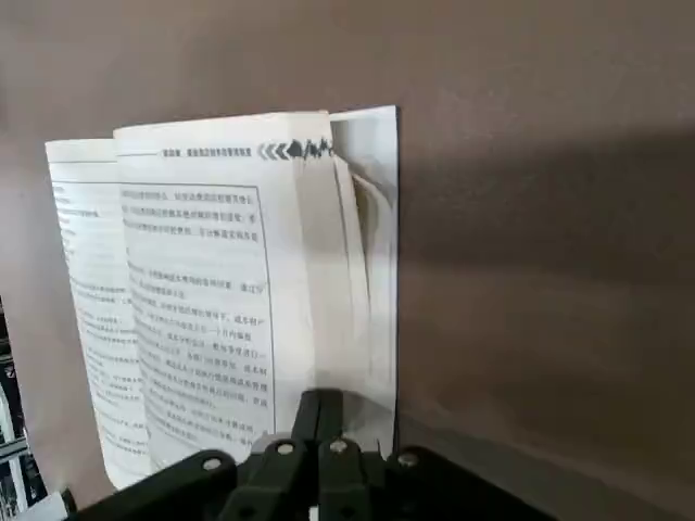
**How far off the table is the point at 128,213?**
It's 3.5 centimeters up.

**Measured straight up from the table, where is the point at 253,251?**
Its height is 1.9 centimeters.

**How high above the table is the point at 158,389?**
Its height is 3.2 centimeters.

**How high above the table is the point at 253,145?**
Its height is 2.4 centimeters.

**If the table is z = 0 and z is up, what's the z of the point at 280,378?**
It's 1.6 centimeters up.

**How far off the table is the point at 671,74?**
Its height is 0.0 centimeters.

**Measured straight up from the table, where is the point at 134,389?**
It's 3.2 centimeters up.

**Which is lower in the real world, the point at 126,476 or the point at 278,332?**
It's the point at 278,332.

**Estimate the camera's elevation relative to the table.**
It's 10.3 centimeters up.

